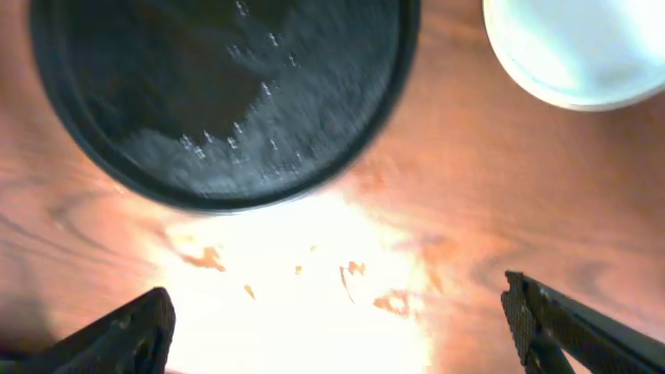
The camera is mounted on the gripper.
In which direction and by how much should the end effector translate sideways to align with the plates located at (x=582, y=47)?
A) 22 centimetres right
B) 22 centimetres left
A
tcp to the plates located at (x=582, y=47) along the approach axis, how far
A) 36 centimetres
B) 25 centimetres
B
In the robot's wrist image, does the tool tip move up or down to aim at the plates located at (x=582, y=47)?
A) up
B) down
A
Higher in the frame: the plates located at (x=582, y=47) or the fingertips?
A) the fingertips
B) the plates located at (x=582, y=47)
B
